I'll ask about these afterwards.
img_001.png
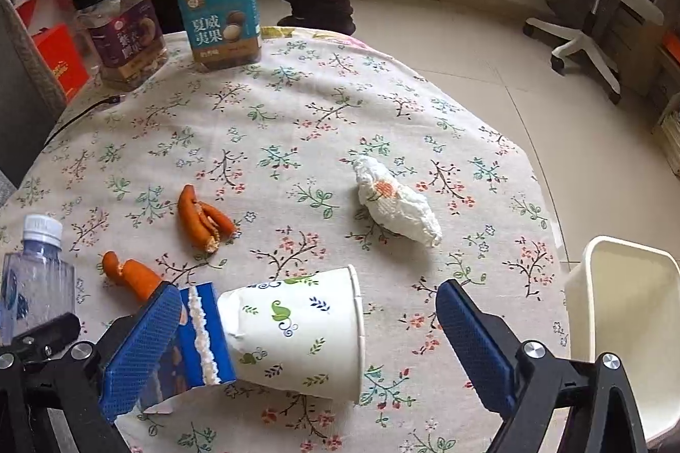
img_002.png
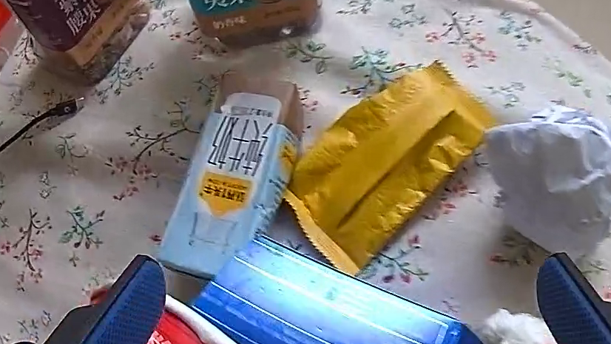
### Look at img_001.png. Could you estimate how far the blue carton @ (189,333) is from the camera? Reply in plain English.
From the lens, the blue carton @ (189,333) is about 14.0 centimetres away.

